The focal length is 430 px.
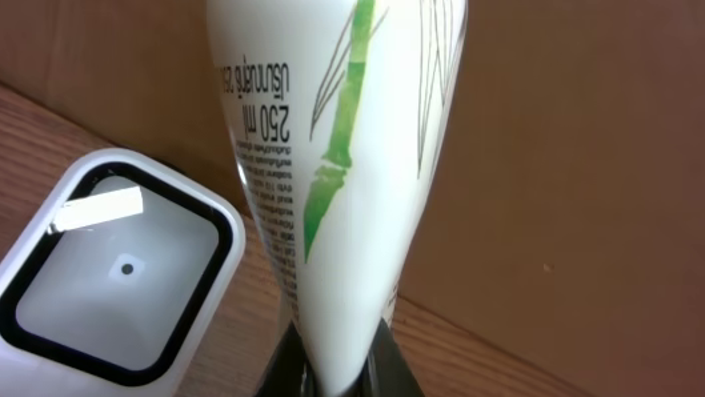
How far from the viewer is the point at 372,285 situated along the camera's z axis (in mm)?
75

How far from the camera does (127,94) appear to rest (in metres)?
0.257

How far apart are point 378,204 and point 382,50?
24 millimetres

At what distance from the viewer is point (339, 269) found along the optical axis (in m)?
0.072

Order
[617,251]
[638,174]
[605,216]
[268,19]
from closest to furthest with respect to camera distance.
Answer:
[268,19], [638,174], [605,216], [617,251]

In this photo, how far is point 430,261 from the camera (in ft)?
1.084

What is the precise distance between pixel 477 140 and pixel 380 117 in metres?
0.185

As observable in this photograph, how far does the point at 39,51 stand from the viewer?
242 millimetres

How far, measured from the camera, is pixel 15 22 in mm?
229

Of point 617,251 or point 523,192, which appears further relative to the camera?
point 617,251

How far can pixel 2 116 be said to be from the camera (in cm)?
25.4

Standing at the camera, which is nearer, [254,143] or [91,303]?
[254,143]

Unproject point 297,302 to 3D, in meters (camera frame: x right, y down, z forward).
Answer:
(-0.010, 0.018, 0.075)

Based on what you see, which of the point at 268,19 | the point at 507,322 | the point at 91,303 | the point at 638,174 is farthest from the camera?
the point at 507,322

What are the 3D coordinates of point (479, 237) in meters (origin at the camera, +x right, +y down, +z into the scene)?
(0.087, 0.027, 0.301)

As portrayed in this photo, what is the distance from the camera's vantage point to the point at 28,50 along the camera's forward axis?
9.56 inches

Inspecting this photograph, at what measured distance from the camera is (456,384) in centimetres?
36.0

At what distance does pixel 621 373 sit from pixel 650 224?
22.0cm

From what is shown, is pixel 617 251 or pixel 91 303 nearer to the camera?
pixel 91 303

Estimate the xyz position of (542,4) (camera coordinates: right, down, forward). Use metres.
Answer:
(0.079, -0.081, 0.178)

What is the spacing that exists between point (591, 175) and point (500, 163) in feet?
0.159

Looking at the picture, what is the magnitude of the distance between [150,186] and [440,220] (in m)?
0.182

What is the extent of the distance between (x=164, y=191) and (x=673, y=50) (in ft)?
0.761
